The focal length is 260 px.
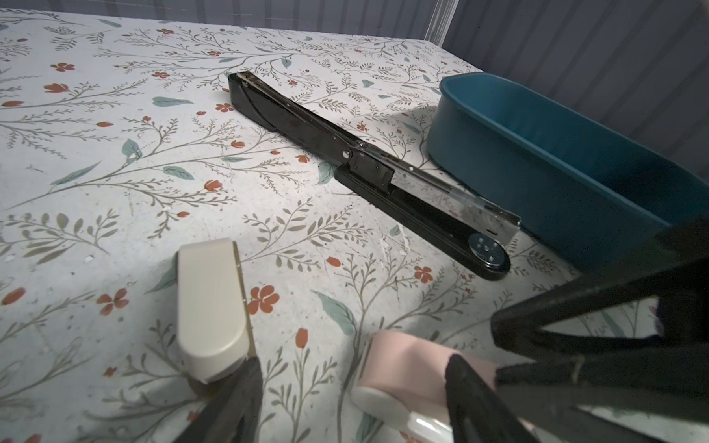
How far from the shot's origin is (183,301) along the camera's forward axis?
99 millimetres

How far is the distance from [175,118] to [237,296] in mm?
203

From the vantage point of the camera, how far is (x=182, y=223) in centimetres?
16.5

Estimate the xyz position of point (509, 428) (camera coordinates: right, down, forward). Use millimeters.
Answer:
(37, 45, 63)

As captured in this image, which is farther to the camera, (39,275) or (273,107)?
(273,107)

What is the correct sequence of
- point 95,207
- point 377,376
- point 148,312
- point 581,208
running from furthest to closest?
point 581,208
point 95,207
point 148,312
point 377,376

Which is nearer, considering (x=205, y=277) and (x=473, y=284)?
(x=205, y=277)

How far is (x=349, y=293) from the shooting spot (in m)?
0.16

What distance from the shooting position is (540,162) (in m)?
0.21

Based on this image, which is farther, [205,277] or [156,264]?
[156,264]

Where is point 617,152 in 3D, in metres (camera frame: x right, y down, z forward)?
(0.291, -0.071, 0.293)

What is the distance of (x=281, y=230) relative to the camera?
0.18 meters

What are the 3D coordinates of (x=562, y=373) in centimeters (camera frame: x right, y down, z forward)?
(6.2, 4.2, 7.9)

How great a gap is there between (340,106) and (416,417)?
11.90 inches

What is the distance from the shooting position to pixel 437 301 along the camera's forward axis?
172 mm

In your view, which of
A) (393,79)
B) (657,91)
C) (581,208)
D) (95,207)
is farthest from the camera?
(657,91)

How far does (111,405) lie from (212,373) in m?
0.05

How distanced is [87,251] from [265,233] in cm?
9.0

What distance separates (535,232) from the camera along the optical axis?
9.26 inches

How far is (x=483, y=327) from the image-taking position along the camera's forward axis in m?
0.17

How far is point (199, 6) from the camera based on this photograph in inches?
16.51

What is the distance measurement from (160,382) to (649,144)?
77.2 cm

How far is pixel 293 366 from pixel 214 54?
1.198ft
